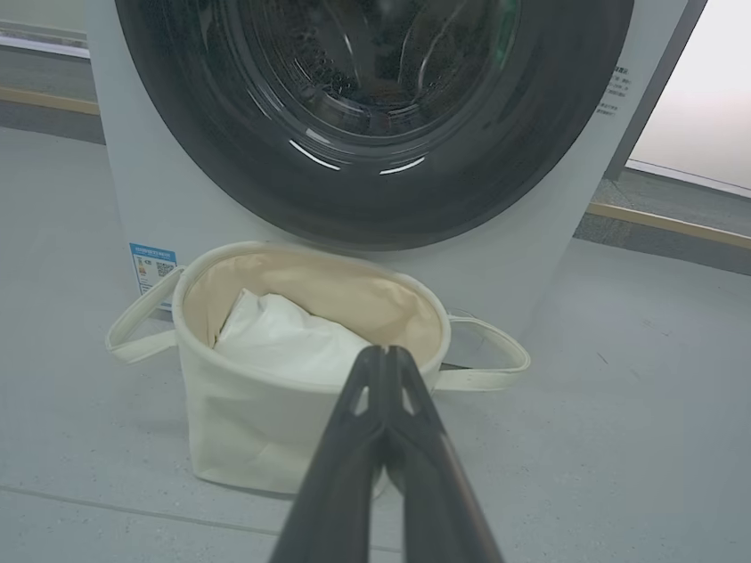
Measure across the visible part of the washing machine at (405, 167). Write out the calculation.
Actual size ≈ 61.0 cm
Opposite edges: (111, 167), (604, 167)
Size in pixels = 604 - 111 = 493 px
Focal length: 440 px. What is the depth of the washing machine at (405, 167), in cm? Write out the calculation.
Depth = focal length × actual size / size in pixels = 440 × 61.0 / 493 = 54.4 cm
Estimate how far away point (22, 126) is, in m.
1.309
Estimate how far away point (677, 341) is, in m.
0.978
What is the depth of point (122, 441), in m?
0.564
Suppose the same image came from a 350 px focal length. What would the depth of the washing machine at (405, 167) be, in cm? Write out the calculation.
Depth = focal length × actual size / size in pixels = 350 × 61.0 / 493 = 43.3 cm
